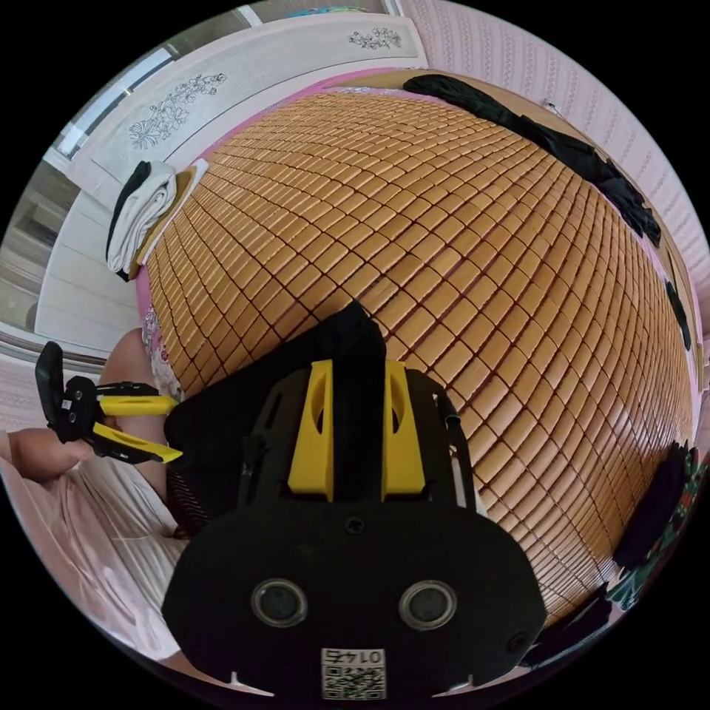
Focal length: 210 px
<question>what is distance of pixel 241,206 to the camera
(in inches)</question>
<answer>9.5 inches</answer>
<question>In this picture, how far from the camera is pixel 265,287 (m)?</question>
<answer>0.206 metres</answer>
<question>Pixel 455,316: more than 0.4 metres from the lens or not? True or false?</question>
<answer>False</answer>
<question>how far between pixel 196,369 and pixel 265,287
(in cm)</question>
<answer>13.2 centimetres</answer>
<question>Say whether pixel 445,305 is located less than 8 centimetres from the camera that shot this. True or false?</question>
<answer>False</answer>
